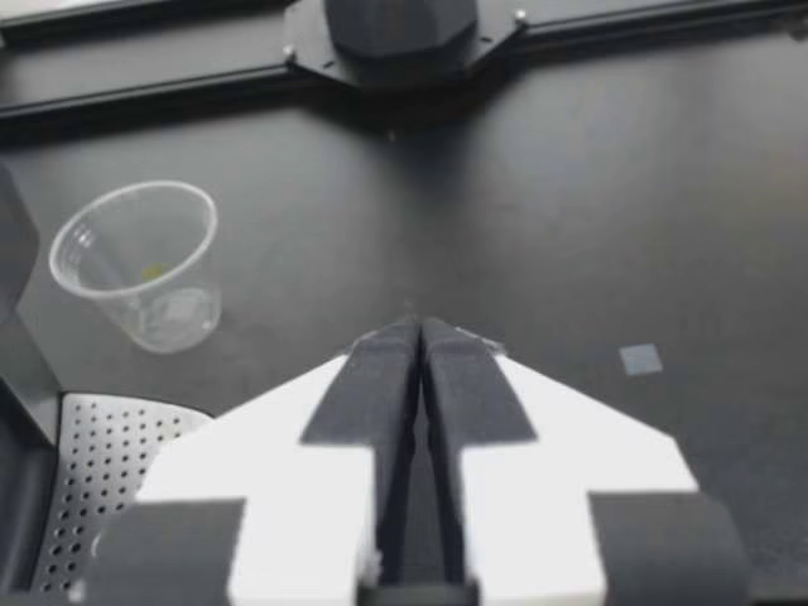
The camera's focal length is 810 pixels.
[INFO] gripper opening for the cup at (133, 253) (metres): 0.08
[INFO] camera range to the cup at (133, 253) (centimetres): 48
